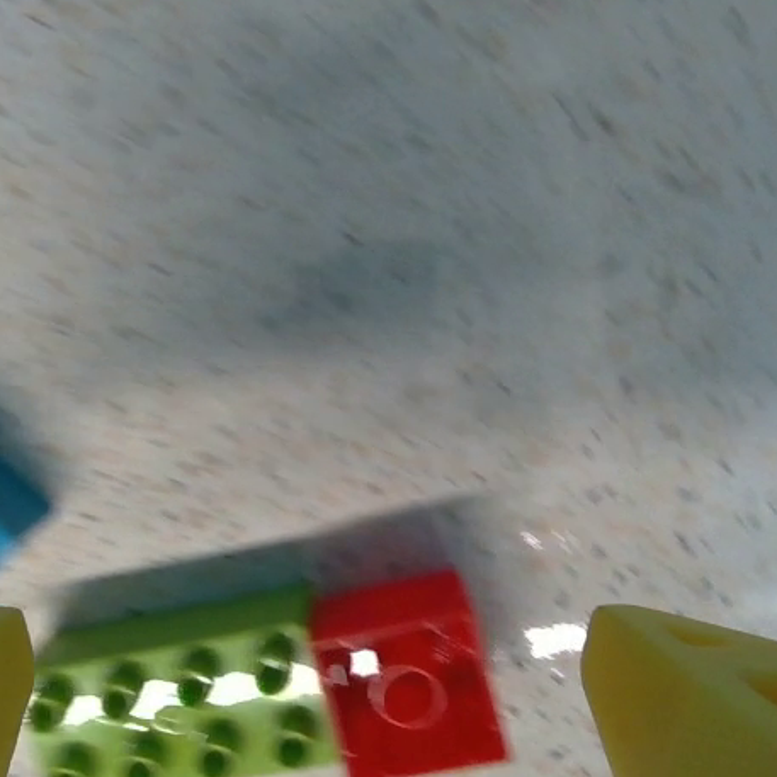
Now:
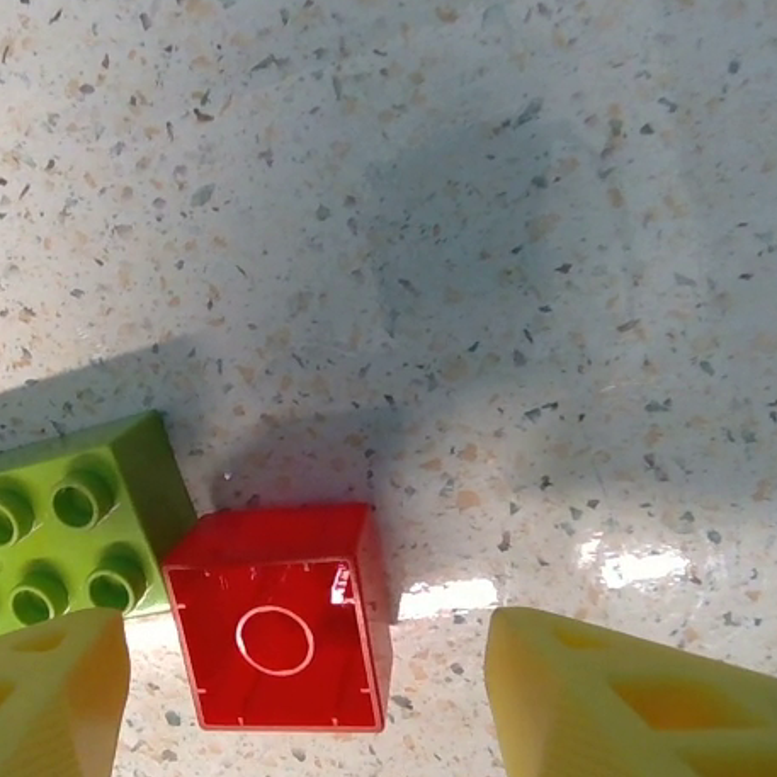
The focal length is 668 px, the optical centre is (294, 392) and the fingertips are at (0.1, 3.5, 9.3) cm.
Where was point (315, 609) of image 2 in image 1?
[440, 664]
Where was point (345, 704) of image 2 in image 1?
[474, 744]
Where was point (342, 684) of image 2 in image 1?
[470, 726]
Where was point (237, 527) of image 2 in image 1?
[355, 607]
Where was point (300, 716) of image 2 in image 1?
[438, 761]
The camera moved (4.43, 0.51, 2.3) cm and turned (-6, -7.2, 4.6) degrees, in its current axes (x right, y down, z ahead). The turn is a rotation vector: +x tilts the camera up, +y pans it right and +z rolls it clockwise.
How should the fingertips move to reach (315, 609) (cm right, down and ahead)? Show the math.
In image 1: (440, 664)
Lens distortion: small
Without the rotation = (440, 664) rotated by (6, 7.2, -4.6) degrees = (543, 578)
Shift in x = 543 − 315 = 228 px
Pixels from centre = 543 − 294 = 249 px
Depth = (focal length × move right − pixels from centre × move ahead) / shift = (668 × 4.43 − 249 × 2.3) / 228 = (2959.24 − 572.7) / 228 = 2386.54 / 228 = 10.5 cm
Right of the camera = (x − centre x) × depth / focal length = (315 − 294) × 10.5 / 668 = 0.3 cm
Down from the camera = (y − centre y) × depth / focal length = (609 − 392) × 10.5 / 668 = 3.4 cm
Offset = (right, down, depth) − fingertips = (0.3, 3.4, 10.5) − (0.1, 3.5, 9.3) = (0.2, -0.1, 1.2) cm
Between the fingers? maybe
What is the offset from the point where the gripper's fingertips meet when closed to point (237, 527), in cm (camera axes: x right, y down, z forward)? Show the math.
In image 1: (355, 607)
Lens distortion: small
Without the rotation = (355, 607) rotated by (6, 7.2, -4.6) degrees = (453, 527)
Shift in x = 453 − 237 = 216 px
Pixels from centre = 453 − 294 = 159 px
Depth = (focal length × move right − pixels from centre × move ahead) / shift = (668 × 4.43 − 159 × 2.3) / 216 = (2959.24 − 365.7) / 216 = 2593.54 / 216 = 12.0 cm
Right of the camera = (x − centre x) × depth / focal length = (237 − 294) × 12.0 / 668 = -1.0 cm
Down from the camera = (y − centre y) × depth / focal length = (527 − 392) × 12.0 / 668 = 2.4 cm
Offset = (right, down, depth) − fingertips = (-1.0, 2.4, 12.0) − (0.1, 3.5, 9.3) = (-1.1, -1.1, 2.7) cm
Between the fingers? no
